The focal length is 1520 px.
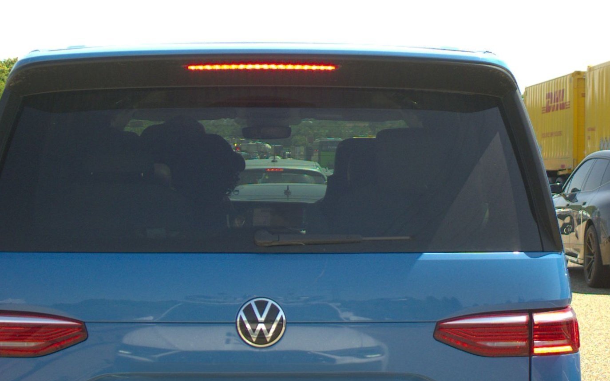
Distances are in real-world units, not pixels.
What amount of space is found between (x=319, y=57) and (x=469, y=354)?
3.33ft

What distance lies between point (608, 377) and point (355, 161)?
7201mm

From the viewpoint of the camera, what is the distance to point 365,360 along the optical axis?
402 centimetres

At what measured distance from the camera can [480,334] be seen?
4.08m

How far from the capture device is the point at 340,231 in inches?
162

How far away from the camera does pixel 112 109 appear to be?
4.07m

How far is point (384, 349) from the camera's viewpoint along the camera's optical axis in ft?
13.2

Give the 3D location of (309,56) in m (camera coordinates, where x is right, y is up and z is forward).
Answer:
(0.01, 0.39, 4.44)

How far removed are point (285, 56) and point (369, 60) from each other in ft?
1.11

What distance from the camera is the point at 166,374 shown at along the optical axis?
13.1 feet

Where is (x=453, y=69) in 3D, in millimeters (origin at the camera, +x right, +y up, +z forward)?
(410, 334, 4218)

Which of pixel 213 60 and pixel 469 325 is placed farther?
pixel 213 60

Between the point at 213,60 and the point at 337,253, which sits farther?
the point at 213,60

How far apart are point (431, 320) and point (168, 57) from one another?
3.78ft

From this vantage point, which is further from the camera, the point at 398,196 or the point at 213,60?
the point at 213,60

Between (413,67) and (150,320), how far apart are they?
0.98 meters

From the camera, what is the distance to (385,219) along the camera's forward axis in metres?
4.08

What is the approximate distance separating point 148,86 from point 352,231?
0.67 metres

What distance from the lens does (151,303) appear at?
4.03 meters

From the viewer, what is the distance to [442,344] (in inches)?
157

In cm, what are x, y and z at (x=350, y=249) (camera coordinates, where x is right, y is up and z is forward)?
(12, -16, 410)
